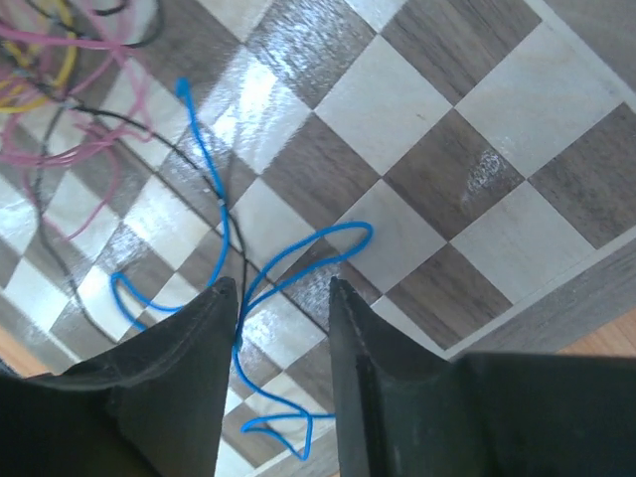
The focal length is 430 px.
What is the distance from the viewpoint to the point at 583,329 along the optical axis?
142 millimetres

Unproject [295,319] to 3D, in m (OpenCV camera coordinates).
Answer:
(-0.009, 0.032, 0.168)

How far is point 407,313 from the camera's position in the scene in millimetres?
155

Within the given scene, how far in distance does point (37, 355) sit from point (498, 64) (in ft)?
0.828

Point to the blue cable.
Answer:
(206,159)

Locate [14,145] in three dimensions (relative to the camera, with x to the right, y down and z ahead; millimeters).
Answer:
(-128, -39, 171)

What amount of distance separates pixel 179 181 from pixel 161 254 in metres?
0.035

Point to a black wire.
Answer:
(165, 141)

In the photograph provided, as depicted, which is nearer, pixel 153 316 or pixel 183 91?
pixel 183 91

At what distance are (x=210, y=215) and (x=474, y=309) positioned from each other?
10.1 centimetres

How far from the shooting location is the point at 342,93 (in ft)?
0.435

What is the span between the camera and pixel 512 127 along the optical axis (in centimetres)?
12.5

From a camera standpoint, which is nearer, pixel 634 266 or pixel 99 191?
pixel 634 266

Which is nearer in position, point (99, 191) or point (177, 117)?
point (177, 117)

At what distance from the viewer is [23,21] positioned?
0.488ft

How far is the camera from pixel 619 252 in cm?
13.1

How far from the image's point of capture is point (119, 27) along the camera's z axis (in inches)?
5.55

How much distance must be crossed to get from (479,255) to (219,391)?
0.298ft

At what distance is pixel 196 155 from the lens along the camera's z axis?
152mm
